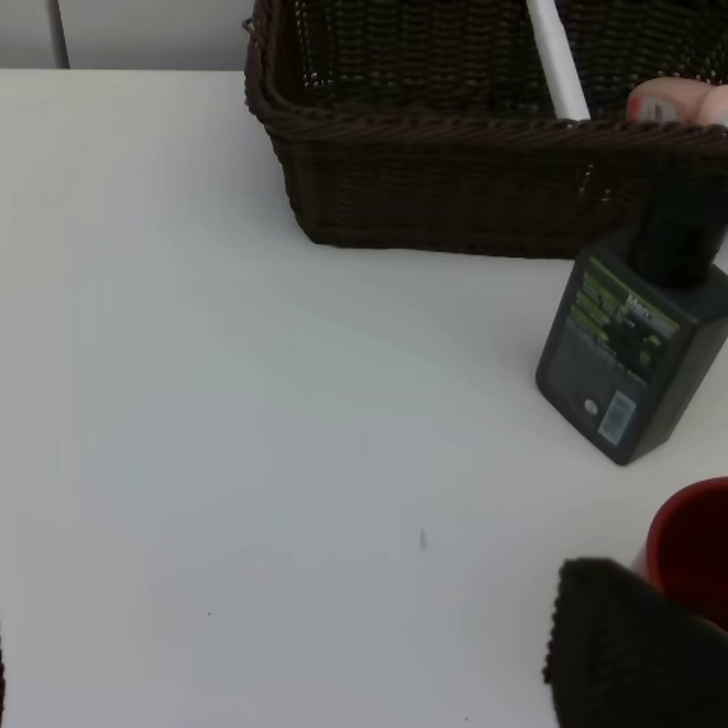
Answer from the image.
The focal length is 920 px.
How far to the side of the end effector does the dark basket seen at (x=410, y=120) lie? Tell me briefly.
Roughly 75 mm to the right for the dark basket.
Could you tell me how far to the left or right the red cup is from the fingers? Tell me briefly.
Roughly 162 mm to the right.
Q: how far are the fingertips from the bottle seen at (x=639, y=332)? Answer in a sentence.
The fingertips are 305 mm from the bottle seen at (x=639, y=332).
